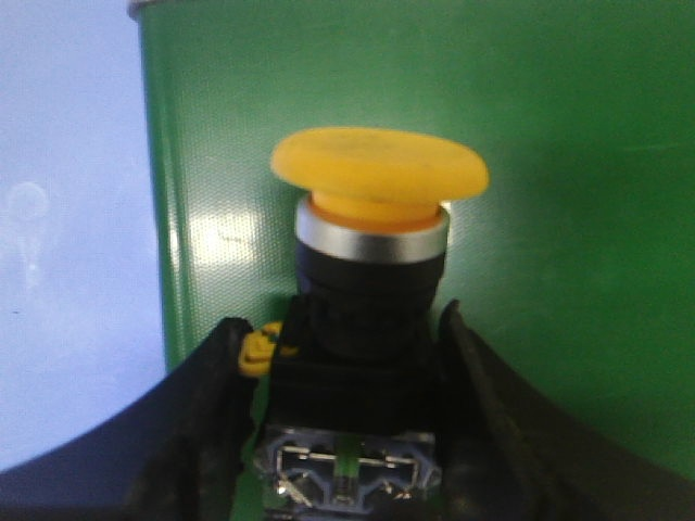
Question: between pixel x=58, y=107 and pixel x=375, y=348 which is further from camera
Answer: pixel x=58, y=107

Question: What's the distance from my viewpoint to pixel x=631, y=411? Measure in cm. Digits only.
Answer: 15.2

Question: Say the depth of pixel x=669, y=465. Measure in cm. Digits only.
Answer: 15.2

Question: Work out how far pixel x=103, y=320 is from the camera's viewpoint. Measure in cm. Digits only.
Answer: 21.5

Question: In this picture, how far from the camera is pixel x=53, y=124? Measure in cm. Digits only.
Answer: 21.5

